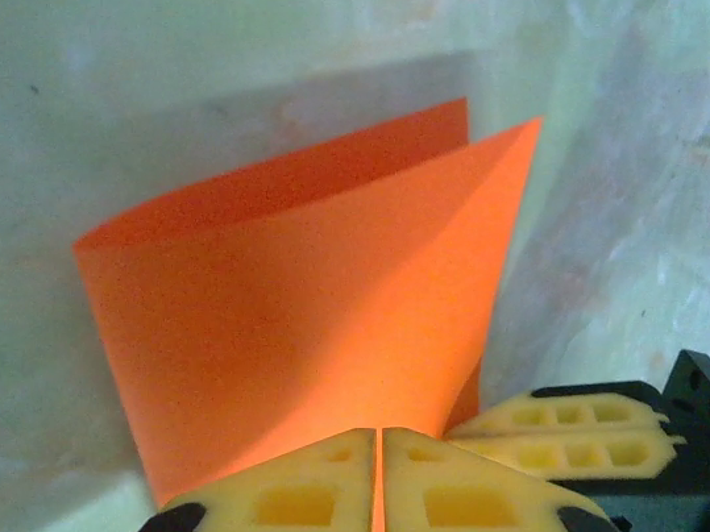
need distance the paper seen at [307, 299] to pixel [611, 59]
(Unit: m) Roughly is fine. -> 0.14 metres
Is the paper seen at [307, 299] further back in the scene than pixel [702, 270]? Return a boolean. -> false
How far apart, point to point, are pixel [702, 270] and pixel [673, 353]? (Unit: m) Roughly is fine. -> 0.06 metres
For this image, is pixel [611, 59] less than 0.3 metres away from the camera? Return a boolean. -> true
i need the depth for pixel [86, 58]
(Unit: m) Roughly is fine. -> 0.07 metres
Which is closer: pixel [673, 353], pixel [577, 140]? -> pixel [577, 140]
the depth at pixel [326, 34]? (Unit: m) Roughly is fine. -> 0.10 metres
